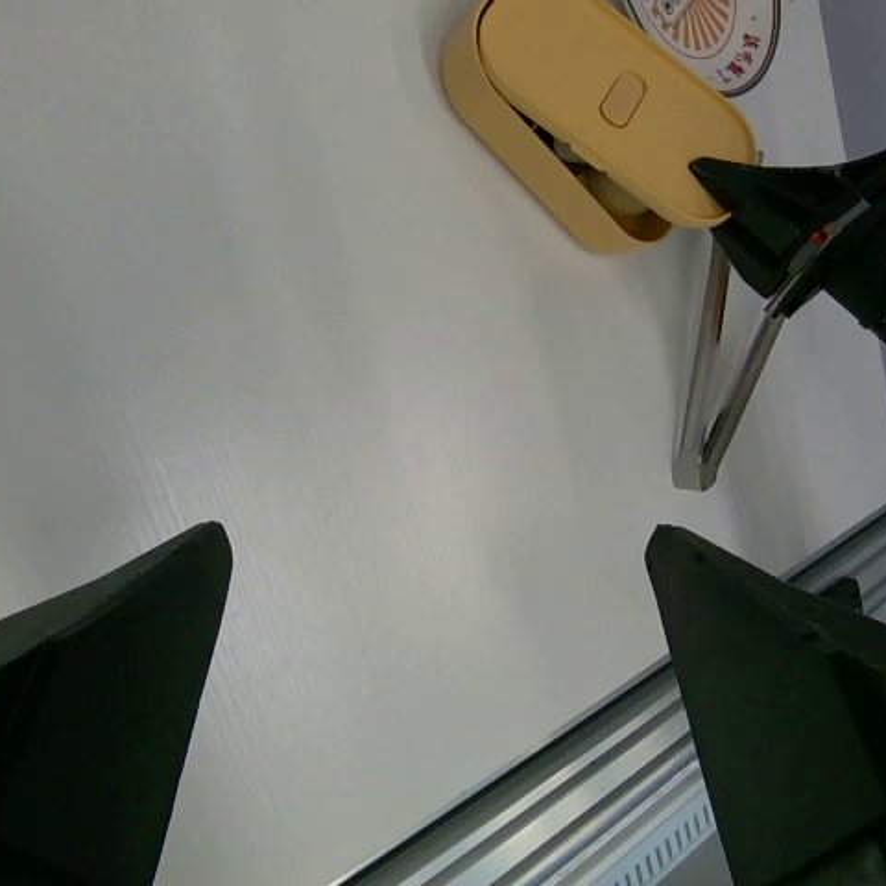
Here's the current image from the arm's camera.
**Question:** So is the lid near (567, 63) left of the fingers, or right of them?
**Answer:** Right

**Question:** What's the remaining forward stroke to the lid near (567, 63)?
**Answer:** About 0.373 m

